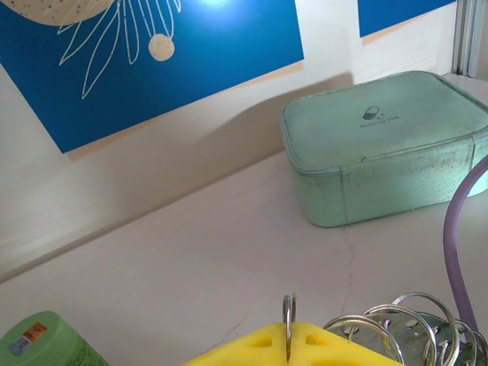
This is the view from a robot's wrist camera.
which direction in depth does the mint-green rounded case at x=388, y=145 travel to get to the green cylinder: farther from the camera or closer to it? Answer in JSON. Answer: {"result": "closer"}
To get to the mint-green rounded case at x=388, y=145, must the green cylinder move right or left in the picture? Answer in JSON. Answer: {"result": "right"}
On screen, is the green cylinder positioned down or up compared with the mint-green rounded case at x=388, y=145? Answer in JSON. Answer: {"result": "down"}
